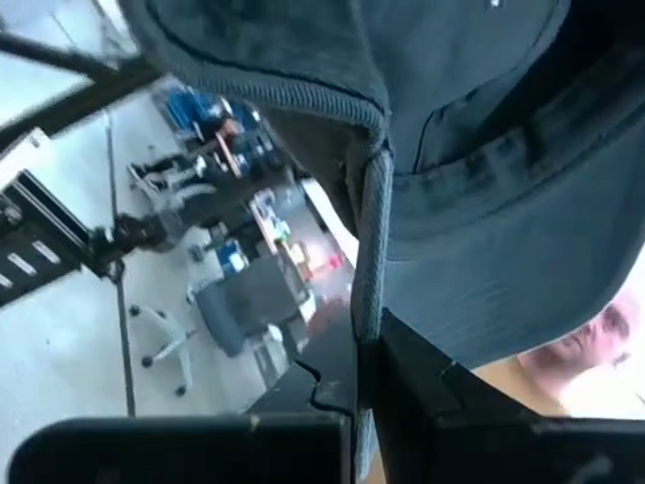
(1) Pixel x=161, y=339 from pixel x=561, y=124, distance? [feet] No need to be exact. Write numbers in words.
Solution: eleven feet
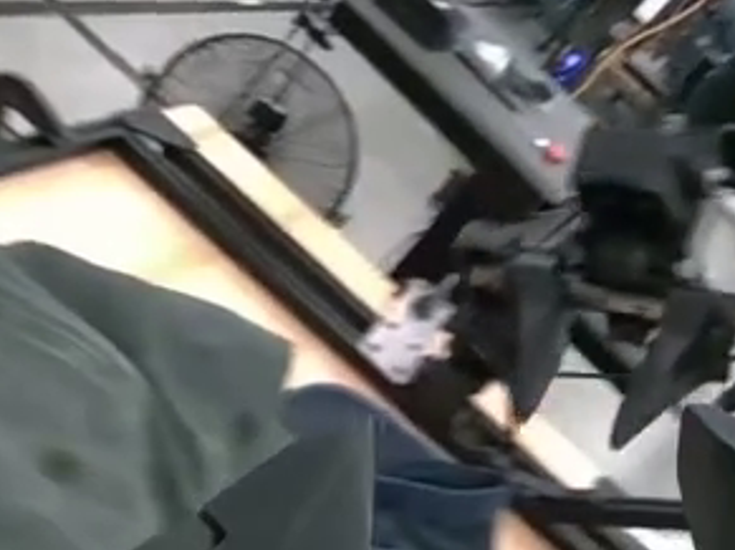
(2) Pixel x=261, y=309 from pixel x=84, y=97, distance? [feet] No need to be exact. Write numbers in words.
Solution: seven feet
